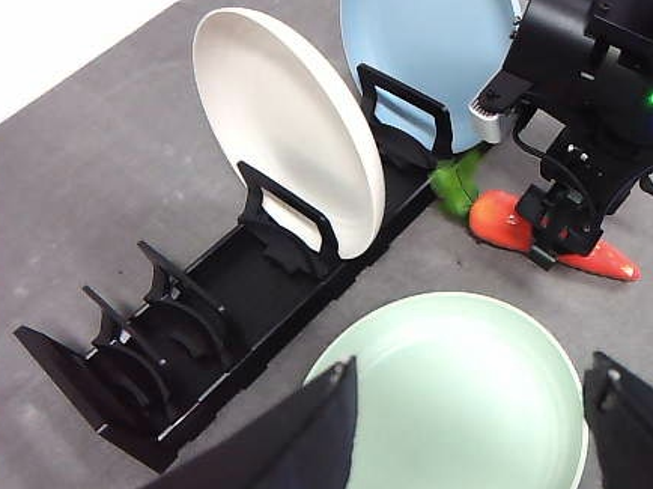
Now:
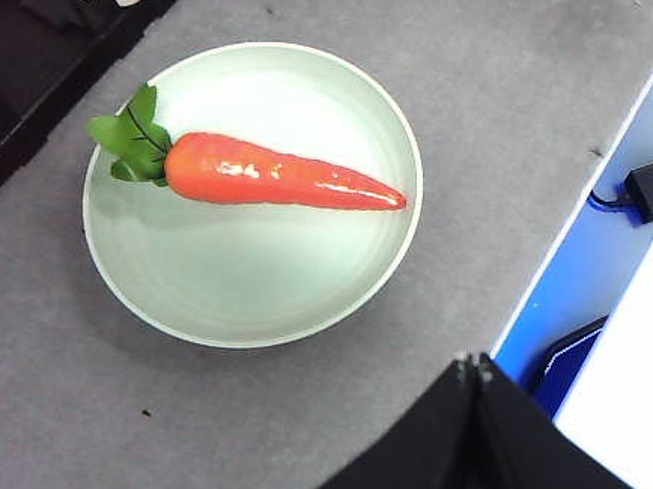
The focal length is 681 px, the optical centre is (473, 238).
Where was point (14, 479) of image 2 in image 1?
out of view
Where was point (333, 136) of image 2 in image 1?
[506, 378]
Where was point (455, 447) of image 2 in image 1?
on the gripper
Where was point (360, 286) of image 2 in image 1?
out of view
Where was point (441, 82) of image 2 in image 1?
[609, 331]
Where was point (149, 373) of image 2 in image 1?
out of view
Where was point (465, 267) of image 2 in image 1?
out of view
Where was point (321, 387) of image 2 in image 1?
out of view
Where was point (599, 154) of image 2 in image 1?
out of view
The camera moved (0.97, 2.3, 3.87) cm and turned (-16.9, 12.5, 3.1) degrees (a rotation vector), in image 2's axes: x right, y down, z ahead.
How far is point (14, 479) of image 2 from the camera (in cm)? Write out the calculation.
Match in image 1: out of view, so can't triangulate
Depth by eye: about 37.9 cm
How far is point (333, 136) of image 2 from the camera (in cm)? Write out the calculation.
Match in image 1: (506, 378)
Lens distortion: small
With the camera's turn undone = (506, 378) rotated by (16.9, -12.5, -3.1) degrees = (358, 177)
Shift in y = 177 - 136 = 41 px
Pixels from centre = 177 - 238 = -61 px
Depth = (focal length * move down - pixels from centre * move ahead) / shift = (681 * 2.3 - (-61) * 3.87) / 41 = (1566.3 - (-236.07)) / 41 = 1802.37 / 41 = 44.0 cm
